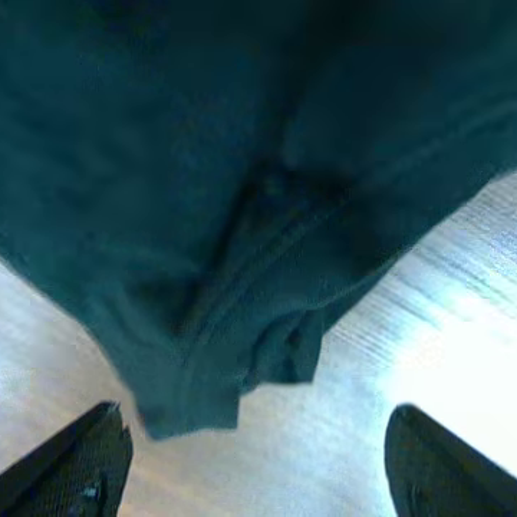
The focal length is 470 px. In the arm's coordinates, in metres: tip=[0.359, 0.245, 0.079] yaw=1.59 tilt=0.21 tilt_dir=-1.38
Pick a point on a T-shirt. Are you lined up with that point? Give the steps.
T-shirt: at (230, 171)
Spot straight below the gripper: (299, 273)
Gap right in the image ≈ -0.025 m
Gap up in the image ≈ 0.029 m
Image right, in the arm's axes = (cos(yaw), sin(yaw)) = (cos(1.59), sin(1.59)) = (-0.019, 1.000)
Image up, in the arm's axes = (-sin(yaw), cos(yaw)) = (-1.000, -0.019)
Move = gap right · image right + gap up · image up = -0.025 · (-0.019, 1.000) + 0.029 · (-1.000, -0.019) = (-0.029, -0.026) m
Target = tip + move = (0.359, 0.245) + (-0.029, -0.026) = (0.330, 0.219) m
Distance to move = √((-0.029)² + (-0.026)²) = 0.039 m
Lined up (within 0.02 m)? 0.039 ≥ 0.02, so no
